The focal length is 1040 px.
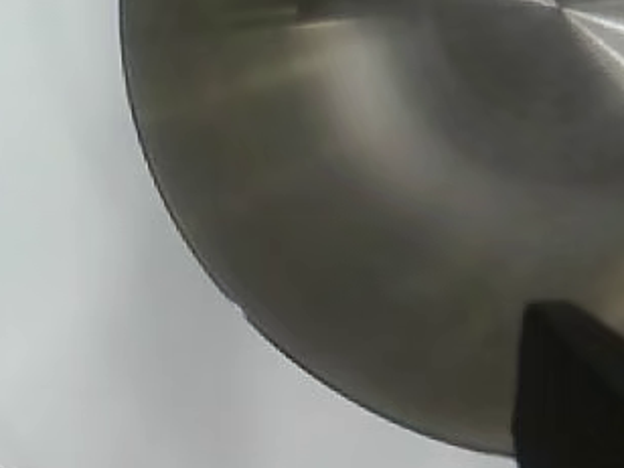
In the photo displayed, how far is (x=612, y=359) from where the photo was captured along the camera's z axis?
4.24 inches

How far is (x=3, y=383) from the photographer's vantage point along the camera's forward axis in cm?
44.3

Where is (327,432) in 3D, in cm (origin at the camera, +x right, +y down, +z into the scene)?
(0.5, 7.0, 38.5)

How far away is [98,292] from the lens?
1.370 feet

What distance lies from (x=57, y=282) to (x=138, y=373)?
0.166ft

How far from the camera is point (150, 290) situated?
1.340ft

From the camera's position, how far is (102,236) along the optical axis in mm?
412

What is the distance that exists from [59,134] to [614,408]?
0.34 metres

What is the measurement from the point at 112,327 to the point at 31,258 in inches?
1.81

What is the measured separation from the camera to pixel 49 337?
1.410 feet

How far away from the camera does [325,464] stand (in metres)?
0.39

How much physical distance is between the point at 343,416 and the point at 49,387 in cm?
13.1

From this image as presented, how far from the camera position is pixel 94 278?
0.42 meters

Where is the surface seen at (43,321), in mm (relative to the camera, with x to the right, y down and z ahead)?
(-111, 36, 429)

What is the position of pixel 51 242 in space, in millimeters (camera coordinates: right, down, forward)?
(-106, 4, 421)

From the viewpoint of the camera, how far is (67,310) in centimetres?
42.4
